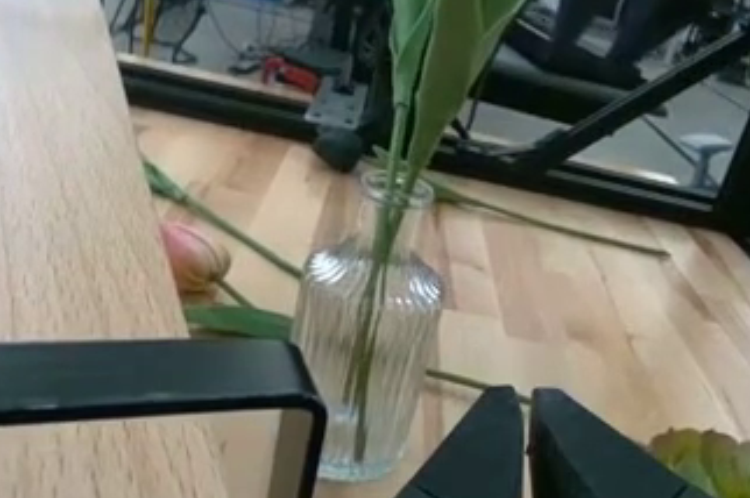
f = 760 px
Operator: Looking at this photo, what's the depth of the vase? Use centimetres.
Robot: 32.2
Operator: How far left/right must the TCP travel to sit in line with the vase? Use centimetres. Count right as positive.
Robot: -5.0
